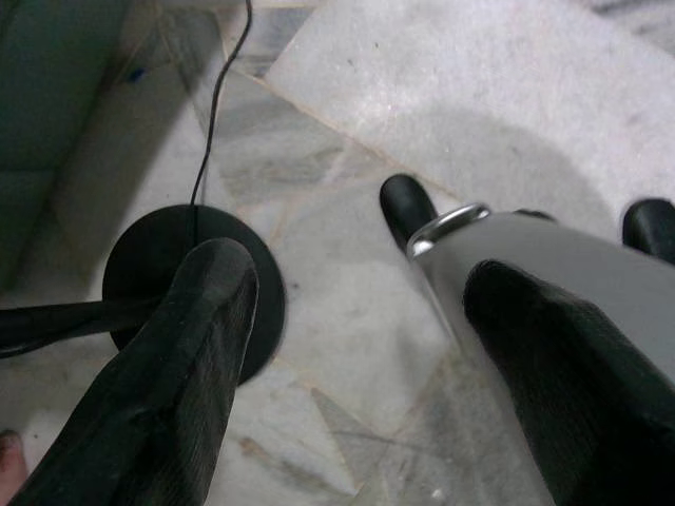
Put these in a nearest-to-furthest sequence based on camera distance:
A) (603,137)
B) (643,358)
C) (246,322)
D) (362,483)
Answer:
(643,358)
(246,322)
(603,137)
(362,483)

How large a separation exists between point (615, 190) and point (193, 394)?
2.151ft

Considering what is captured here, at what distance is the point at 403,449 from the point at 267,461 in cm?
21.6

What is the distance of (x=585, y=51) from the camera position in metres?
0.56

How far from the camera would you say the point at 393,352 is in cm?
63.6

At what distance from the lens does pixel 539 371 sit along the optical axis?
0.07 m

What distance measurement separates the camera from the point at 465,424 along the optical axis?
2.092ft

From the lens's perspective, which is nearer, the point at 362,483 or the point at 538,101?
the point at 538,101

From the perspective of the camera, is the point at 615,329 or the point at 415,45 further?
the point at 415,45

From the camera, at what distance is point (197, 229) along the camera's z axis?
2.081ft

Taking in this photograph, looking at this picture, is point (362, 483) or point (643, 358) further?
point (362, 483)

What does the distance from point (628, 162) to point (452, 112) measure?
242mm

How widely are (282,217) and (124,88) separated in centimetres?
30.2

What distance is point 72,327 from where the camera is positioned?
0.46 metres

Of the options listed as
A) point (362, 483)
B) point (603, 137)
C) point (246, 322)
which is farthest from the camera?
point (362, 483)

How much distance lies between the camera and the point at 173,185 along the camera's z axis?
64.2cm

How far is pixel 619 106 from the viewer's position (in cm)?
56.1

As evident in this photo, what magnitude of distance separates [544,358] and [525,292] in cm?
1.5

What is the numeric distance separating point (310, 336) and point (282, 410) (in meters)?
0.13

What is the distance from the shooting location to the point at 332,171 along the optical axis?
0.61 metres

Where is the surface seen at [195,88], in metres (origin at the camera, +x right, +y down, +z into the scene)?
(-0.210, -0.239, 0.618)

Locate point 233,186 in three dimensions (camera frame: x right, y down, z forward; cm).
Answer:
(-15.8, -9.9, 63.1)

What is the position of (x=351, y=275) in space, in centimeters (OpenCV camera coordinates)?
(1.5, 3.3, 62.9)
